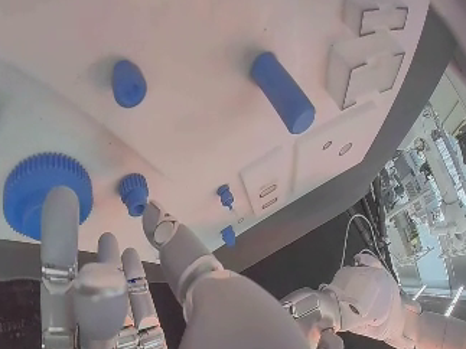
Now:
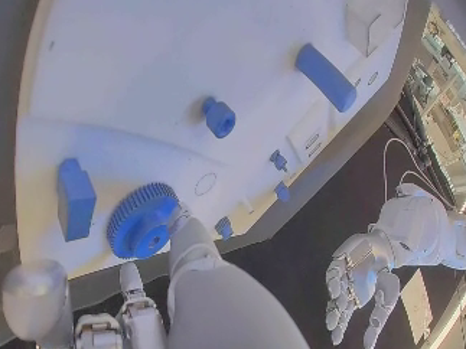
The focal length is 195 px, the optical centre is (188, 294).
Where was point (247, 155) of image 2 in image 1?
[187, 170]
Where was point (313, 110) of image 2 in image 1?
[274, 154]
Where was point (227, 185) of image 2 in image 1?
[160, 199]
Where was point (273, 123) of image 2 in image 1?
[222, 143]
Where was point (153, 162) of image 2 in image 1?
[65, 126]
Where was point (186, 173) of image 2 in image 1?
[107, 160]
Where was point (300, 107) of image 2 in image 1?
[259, 142]
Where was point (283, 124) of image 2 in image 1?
[235, 153]
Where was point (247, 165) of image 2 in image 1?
[187, 184]
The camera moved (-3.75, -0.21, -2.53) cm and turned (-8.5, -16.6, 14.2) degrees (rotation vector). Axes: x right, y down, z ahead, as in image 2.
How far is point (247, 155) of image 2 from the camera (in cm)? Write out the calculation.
In image 1: (187, 170)
Lens distortion: too large to triangulate
Depth ~ 15.8 cm
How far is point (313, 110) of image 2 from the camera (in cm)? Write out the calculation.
In image 1: (274, 154)
Lens distortion: too large to triangulate
Depth ~ 14.4 cm
